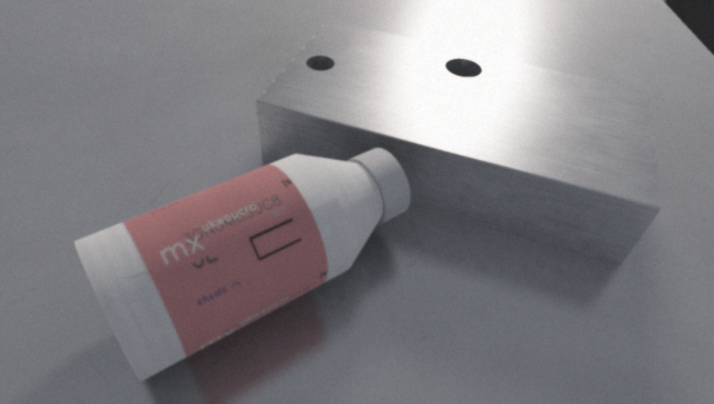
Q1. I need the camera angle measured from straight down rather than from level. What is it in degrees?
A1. 44

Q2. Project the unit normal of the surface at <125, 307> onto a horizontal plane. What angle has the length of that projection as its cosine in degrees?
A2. 51

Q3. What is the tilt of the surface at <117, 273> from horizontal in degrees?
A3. 17

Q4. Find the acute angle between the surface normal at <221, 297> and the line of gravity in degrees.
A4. 65

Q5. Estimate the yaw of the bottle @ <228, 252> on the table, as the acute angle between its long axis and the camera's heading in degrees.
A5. 51

